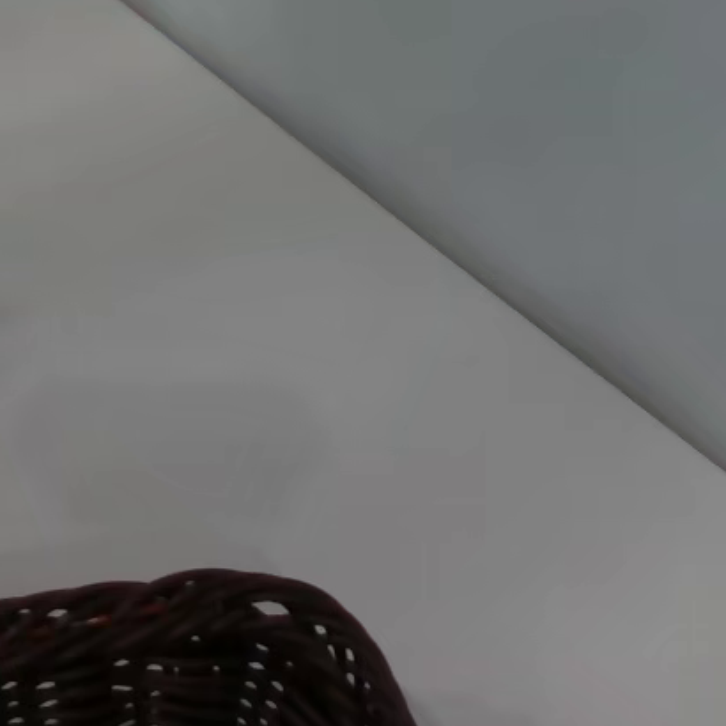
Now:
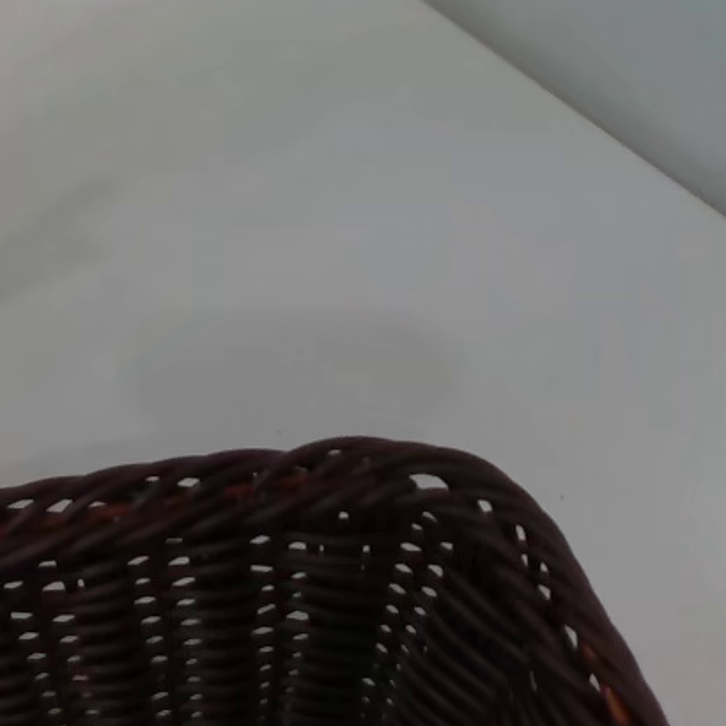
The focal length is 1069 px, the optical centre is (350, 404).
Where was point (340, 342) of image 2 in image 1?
[216, 456]
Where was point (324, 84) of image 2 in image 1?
[205, 214]
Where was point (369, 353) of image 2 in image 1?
[242, 465]
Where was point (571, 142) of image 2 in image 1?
[427, 270]
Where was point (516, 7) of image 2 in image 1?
[377, 150]
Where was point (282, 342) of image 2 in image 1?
[162, 456]
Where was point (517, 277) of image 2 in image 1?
[378, 393]
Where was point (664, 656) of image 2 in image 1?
out of view
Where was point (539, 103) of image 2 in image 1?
[399, 234]
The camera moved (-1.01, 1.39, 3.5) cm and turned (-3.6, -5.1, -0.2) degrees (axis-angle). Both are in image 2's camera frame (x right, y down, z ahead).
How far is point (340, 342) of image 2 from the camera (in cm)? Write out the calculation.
Same point in image 1: (216, 456)
Lens distortion: small
Without the rotation = (216, 456) rotated by (3.6, 5.1, 0.2) degrees = (312, 388)
Disparity in y = 388 − 342 = 46 px
Pixels from centre = 388 − 404 = -16 px
Depth = (focal length × move down − pixels from centre × move ahead) ÷ disparity = (1069 × 1.39 − (-16) × 3.5) ÷ 46 = (1485.91 − (-56)) ÷ 46 = 1541.91 ÷ 46 = 33.5 cm
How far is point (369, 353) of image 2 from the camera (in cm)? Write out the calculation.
Same point in image 1: (242, 465)
Lens distortion: small
Without the rotation = (242, 465) rotated by (3.6, 5.1, 0.2) degrees = (338, 397)
Disparity in y = 397 − 353 = 44 px
Pixels from centre = 397 − 404 = -7 px
Depth = (focal length × move down − pixels from centre × move ahead) ÷ disparity = (1069 × 1.39 − (-7) × 3.5) ÷ 44 = (1485.91 − (-24.5)) ÷ 44 = 1510.41 ÷ 44 = 34.3 cm
